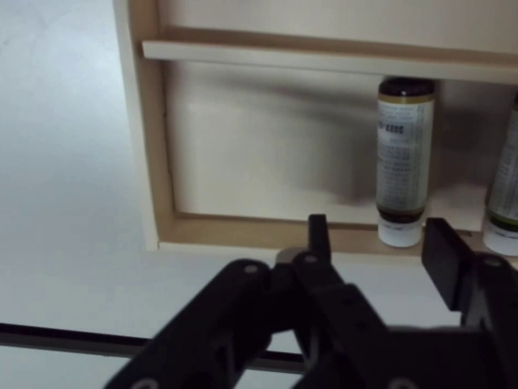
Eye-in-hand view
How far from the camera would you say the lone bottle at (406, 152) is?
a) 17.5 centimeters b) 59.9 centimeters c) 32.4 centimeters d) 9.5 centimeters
a
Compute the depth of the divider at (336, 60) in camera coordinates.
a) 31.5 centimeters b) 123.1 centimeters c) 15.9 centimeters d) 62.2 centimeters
c
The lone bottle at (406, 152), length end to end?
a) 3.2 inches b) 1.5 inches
a
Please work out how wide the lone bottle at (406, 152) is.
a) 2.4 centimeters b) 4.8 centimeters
a
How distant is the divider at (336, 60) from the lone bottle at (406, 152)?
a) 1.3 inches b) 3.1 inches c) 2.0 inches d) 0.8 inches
c
